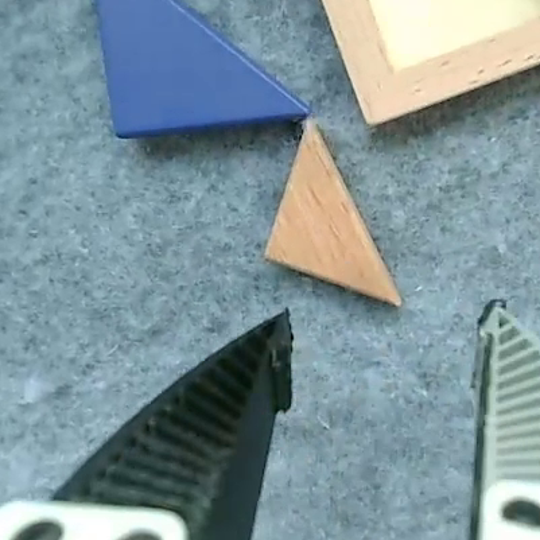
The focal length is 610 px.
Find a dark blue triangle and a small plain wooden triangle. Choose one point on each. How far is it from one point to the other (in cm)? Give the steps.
Dark blue triangle: at (169, 54), depth ≈ 14.1 cm
Small plain wooden triangle: at (323, 221), depth ≈ 14.4 cm
Difference in the image plane ≈ 5.2 cm
Depth difference = 14.4 - 14.1 = 0.3 cm
Distance = √(difference in the image plane² + depth difference²) = √(5.2² + 0.3²) = 5.2 cm
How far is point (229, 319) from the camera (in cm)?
15.8
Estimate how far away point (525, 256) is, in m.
0.146
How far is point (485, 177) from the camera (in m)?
0.145
